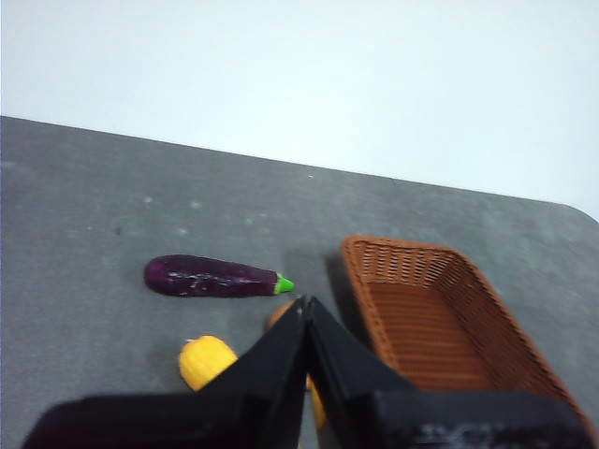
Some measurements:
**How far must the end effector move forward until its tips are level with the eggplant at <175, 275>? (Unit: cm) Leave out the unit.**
28.7

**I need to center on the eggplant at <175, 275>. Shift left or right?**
left

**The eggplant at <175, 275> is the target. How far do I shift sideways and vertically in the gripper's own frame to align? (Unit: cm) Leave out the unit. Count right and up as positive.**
(-13.8, -13.5)

